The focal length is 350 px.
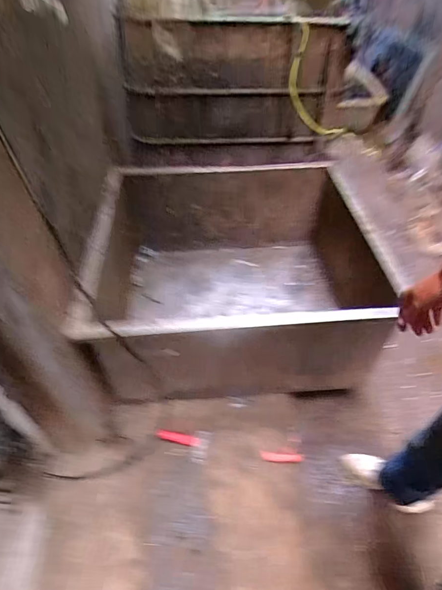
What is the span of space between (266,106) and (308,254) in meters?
0.673

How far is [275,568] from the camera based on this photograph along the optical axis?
0.859m

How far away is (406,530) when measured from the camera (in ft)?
3.062

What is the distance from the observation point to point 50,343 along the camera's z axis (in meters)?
0.905

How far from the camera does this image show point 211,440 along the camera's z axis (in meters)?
1.171

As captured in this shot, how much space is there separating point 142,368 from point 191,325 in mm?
258

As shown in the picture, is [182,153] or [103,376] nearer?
[103,376]

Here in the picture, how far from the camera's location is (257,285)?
1.669 metres

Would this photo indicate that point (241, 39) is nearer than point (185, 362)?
No

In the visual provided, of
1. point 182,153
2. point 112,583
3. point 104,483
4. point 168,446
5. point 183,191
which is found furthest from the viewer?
point 182,153

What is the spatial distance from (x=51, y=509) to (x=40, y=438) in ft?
0.732

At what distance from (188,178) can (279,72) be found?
85.4 cm

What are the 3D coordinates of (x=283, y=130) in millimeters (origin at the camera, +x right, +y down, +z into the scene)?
(302, -747, 1862)

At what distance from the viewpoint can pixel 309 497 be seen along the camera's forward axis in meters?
1.024

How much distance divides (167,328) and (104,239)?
2.068 feet

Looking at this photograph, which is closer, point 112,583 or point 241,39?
point 112,583

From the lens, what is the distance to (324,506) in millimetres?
999

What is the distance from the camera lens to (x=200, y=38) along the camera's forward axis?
5.888 ft

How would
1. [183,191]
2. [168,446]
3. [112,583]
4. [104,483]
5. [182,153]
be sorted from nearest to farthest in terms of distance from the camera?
1. [112,583]
2. [104,483]
3. [168,446]
4. [183,191]
5. [182,153]

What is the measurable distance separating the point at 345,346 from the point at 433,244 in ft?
4.490

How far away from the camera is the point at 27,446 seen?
118.6 centimetres

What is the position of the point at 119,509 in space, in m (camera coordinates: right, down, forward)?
(-0.318, 0.674, 0.998)

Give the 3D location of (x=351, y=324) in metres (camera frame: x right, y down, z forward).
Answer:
(0.364, 0.093, 0.973)
